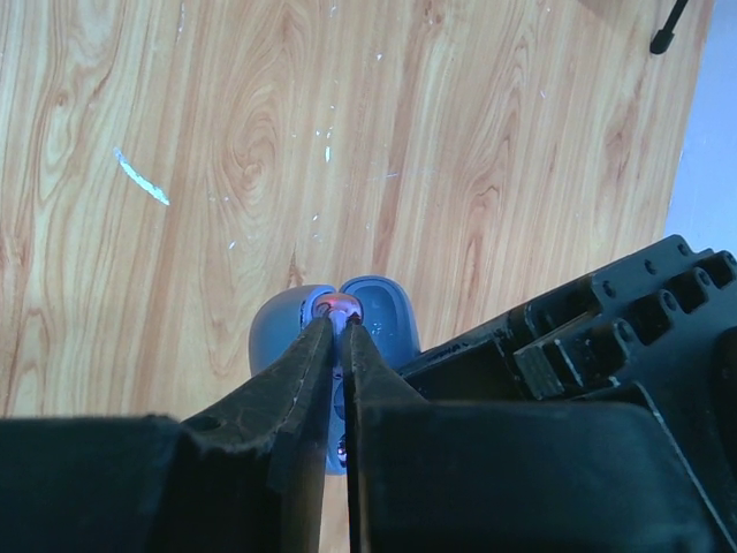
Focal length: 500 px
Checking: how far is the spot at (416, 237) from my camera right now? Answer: About 0.348 m.
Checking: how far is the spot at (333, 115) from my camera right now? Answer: About 0.289 m.
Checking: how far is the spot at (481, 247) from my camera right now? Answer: About 0.394 m.
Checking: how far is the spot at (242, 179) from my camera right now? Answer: About 0.261 m.
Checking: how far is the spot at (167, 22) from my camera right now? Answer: About 0.224 m.
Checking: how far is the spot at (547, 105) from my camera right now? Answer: About 0.416 m.
